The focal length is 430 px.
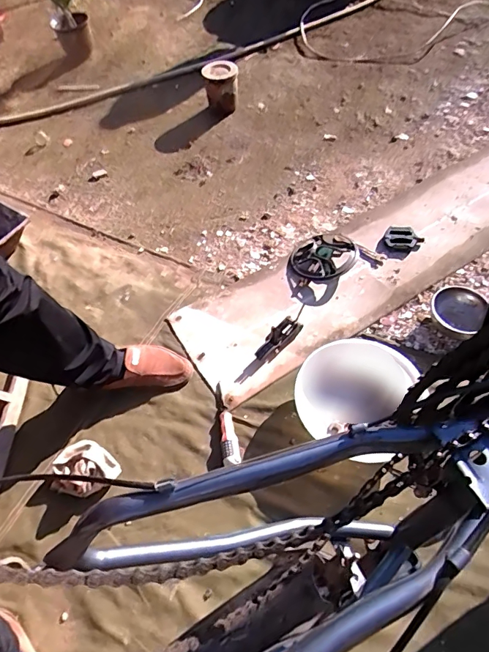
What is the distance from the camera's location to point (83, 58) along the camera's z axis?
196.3 cm

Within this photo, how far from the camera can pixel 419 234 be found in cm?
108.7

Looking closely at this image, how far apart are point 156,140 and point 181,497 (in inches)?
61.95

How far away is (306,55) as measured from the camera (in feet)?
5.62

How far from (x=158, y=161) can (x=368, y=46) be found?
2.964 ft

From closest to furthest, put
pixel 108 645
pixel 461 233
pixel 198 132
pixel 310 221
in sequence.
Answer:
1. pixel 108 645
2. pixel 461 233
3. pixel 310 221
4. pixel 198 132

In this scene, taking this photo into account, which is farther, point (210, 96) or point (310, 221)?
point (210, 96)

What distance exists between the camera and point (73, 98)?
1.82 meters

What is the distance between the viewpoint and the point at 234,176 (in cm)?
138.5

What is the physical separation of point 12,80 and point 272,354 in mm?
1843

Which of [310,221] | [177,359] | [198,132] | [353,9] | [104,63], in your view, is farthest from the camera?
[104,63]

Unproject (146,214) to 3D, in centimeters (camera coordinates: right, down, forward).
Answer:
(-30.1, -34.1, 131.7)

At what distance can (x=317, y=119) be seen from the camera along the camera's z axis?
1.46m

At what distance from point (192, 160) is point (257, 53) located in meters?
0.69

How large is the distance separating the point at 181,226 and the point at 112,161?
1.482 feet

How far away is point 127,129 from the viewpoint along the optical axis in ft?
5.18

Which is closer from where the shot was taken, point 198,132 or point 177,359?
point 177,359

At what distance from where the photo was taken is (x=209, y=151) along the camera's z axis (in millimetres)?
1442

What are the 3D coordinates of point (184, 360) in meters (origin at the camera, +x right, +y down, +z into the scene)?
(-0.135, 0.079, 0.976)

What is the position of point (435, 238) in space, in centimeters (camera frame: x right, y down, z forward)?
(48.1, -22.0, 108.3)

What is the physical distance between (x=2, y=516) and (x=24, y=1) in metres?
2.50

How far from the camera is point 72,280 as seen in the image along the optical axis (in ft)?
3.83

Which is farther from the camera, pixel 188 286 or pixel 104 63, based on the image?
pixel 104 63
